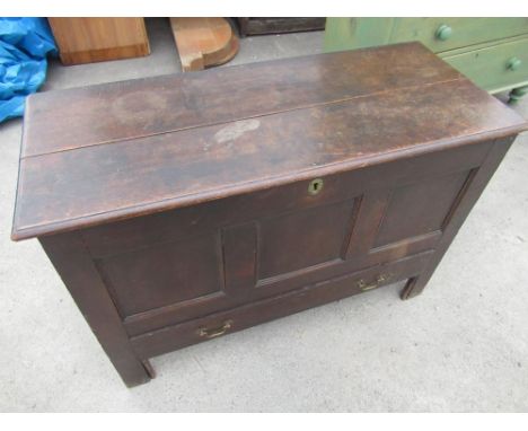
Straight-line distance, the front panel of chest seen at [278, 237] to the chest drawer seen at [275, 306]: 0.3 m.
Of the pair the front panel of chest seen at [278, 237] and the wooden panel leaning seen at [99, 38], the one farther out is the wooden panel leaning.
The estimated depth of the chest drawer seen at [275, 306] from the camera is 1.4 m.
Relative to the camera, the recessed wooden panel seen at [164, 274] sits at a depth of 1.2 m.
